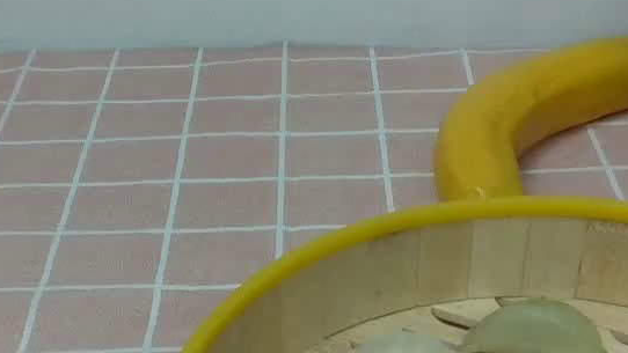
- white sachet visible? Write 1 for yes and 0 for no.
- 0
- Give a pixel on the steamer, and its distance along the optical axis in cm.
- (526, 258), 34.6 cm
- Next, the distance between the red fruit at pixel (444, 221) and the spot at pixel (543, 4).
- no red fruit in view
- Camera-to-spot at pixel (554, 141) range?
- around 47.5 cm
